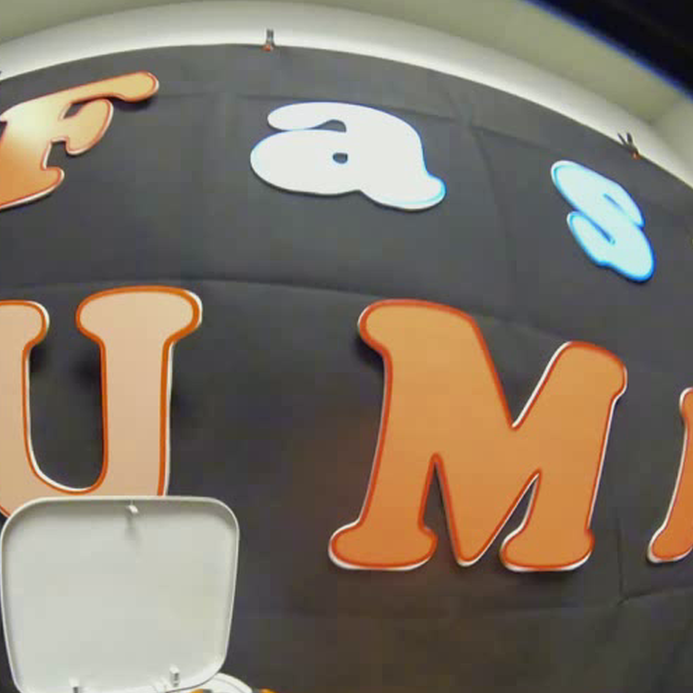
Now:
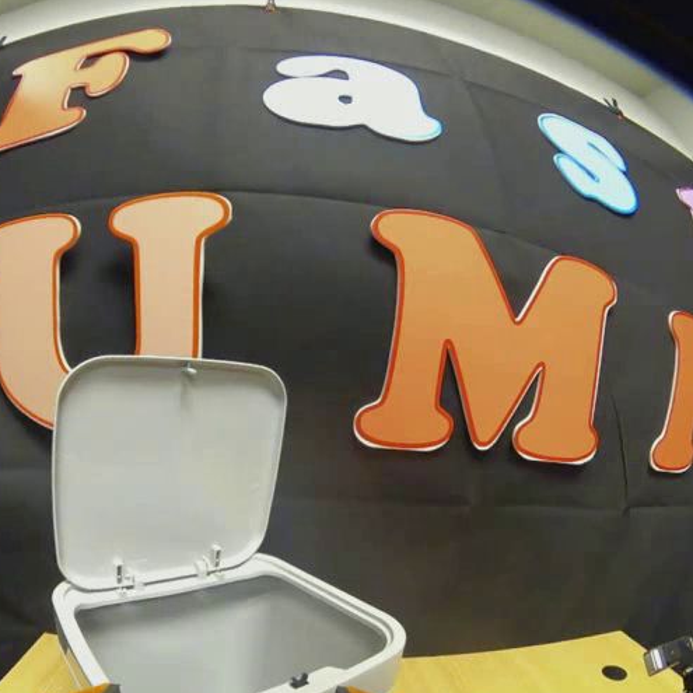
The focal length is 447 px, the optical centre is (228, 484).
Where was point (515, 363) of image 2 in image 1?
[509, 472]
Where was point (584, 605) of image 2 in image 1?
[570, 689]
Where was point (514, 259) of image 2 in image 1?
[516, 352]
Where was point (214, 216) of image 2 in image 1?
[184, 317]
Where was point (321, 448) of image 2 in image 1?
[294, 567]
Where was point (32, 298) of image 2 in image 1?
[3, 393]
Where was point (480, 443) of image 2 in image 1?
[465, 558]
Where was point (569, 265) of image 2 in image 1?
[576, 353]
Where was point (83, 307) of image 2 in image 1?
[53, 407]
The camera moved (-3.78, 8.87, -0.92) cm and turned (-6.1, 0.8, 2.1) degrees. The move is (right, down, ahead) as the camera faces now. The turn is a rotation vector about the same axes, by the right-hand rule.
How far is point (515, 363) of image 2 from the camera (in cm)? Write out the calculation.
In image 1: (509, 472)
Lens distortion: too large to triangulate
Depth by eye ~ 43.2 cm
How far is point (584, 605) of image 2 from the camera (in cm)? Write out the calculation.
In image 1: (570, 689)
Lens distortion: too large to triangulate
Depth by eye ~ 57.6 cm
